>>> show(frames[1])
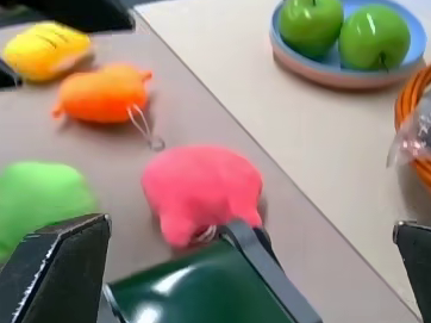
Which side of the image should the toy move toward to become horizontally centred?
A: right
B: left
A
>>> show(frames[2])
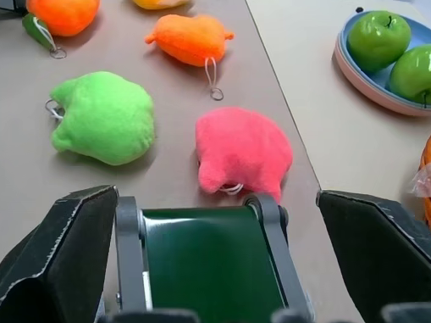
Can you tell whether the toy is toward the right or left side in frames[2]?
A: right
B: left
B
